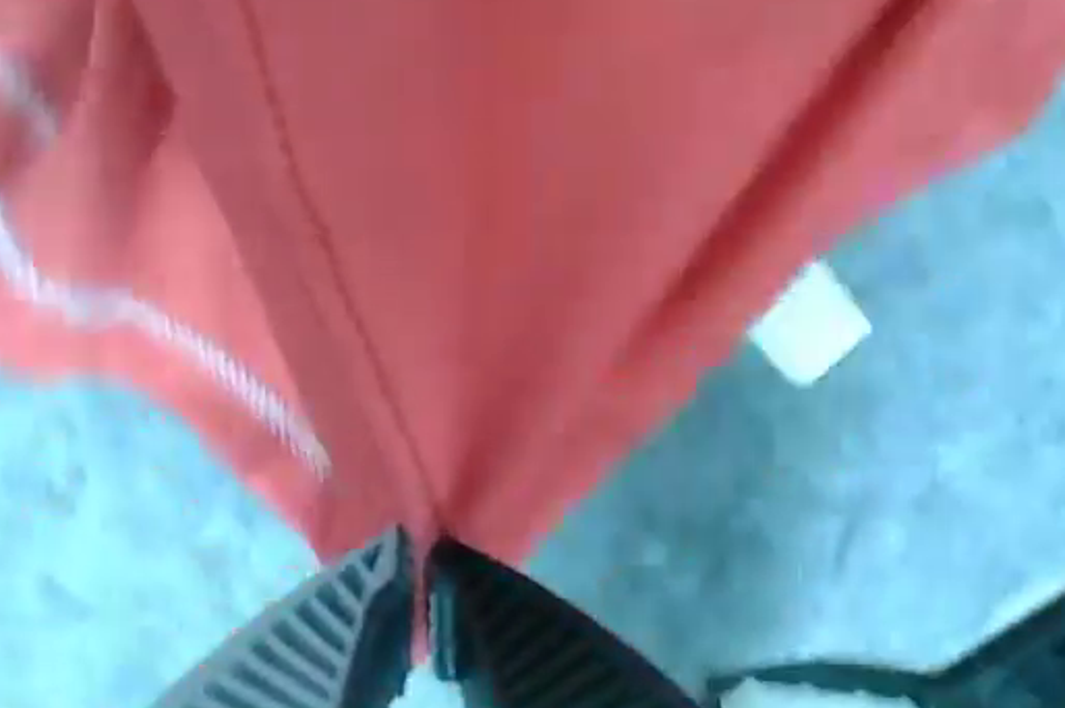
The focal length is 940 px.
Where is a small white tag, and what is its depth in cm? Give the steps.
Position in the image: (813, 326)
Opposite edges: (772, 364), (846, 291)
Span in the image = √((846 - 772)² + (364 - 291)²) = 104 px
Physical span ≈ 1.9 cm
Depth = focal length · physical span / span in the image = 940 · 1.9 / 104 = 17.2 cm
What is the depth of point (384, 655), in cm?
11.1
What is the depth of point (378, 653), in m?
0.108
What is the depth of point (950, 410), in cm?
19.4
